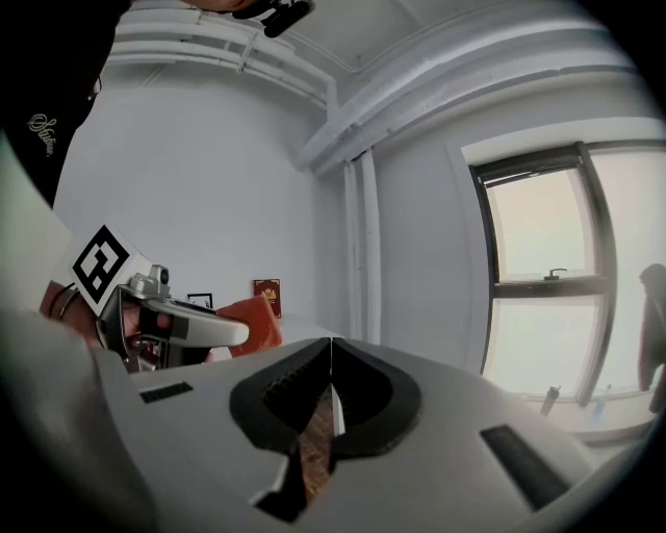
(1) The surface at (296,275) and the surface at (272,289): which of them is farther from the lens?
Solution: Of the surface at (296,275) and the surface at (272,289), the more distant from the viewpoint is the surface at (296,275).
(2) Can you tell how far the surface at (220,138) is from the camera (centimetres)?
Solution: The surface at (220,138) sits 84.9 cm from the camera.
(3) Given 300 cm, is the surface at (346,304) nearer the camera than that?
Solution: Yes.
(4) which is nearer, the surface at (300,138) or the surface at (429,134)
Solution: Of the two, the surface at (300,138) and the surface at (429,134), the one nearest the camera is the surface at (429,134).
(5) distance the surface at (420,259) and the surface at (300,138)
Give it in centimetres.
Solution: The Euclidean distance from the surface at (420,259) to the surface at (300,138) measures 151.7 cm.
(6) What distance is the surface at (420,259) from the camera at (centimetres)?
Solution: The depth of the surface at (420,259) is 92.6 cm.
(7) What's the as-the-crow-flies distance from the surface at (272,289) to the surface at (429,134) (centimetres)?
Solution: In the real scene, the surface at (272,289) and the surface at (429,134) are separated by 153.8 cm, point to point.
